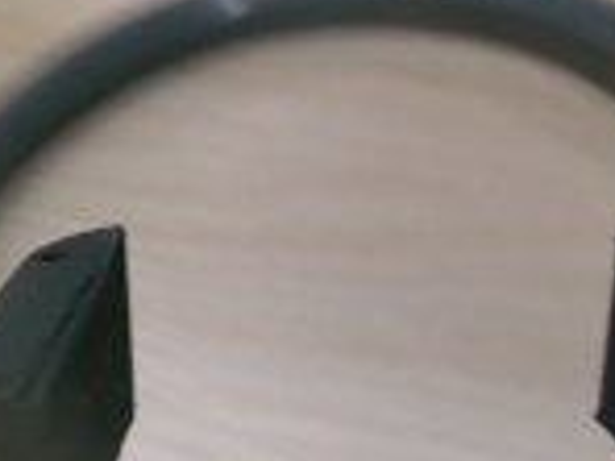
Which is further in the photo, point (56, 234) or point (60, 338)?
point (56, 234)

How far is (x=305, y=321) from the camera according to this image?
0.804 feet

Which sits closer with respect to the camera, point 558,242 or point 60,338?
point 60,338

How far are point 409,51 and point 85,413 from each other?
22.9 cm

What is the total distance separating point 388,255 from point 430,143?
41 mm

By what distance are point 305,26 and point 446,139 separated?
2.63 inches

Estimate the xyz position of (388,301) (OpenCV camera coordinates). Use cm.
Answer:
(2.2, 1.9, 24.4)

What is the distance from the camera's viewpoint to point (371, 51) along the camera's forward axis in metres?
0.30

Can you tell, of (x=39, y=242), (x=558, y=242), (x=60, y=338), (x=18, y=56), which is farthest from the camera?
(x=18, y=56)

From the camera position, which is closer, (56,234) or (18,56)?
(56,234)

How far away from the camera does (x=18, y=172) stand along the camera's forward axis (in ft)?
0.94

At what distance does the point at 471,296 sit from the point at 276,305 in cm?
5.3

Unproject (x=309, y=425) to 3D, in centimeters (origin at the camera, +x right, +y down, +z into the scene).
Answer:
(0.0, 4.9, 22.9)

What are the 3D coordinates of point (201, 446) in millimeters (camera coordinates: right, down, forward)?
(-27, 55, 230)

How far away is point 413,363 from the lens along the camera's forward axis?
23.3 centimetres

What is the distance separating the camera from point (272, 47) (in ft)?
1.00

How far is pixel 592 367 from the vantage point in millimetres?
224

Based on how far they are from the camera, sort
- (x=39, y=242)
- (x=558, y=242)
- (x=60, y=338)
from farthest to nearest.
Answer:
(x=39, y=242) → (x=558, y=242) → (x=60, y=338)

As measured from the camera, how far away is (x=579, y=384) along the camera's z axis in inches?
8.77

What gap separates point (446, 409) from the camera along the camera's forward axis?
0.737ft

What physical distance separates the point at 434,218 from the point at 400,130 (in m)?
0.03

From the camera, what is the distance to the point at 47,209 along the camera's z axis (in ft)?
0.93
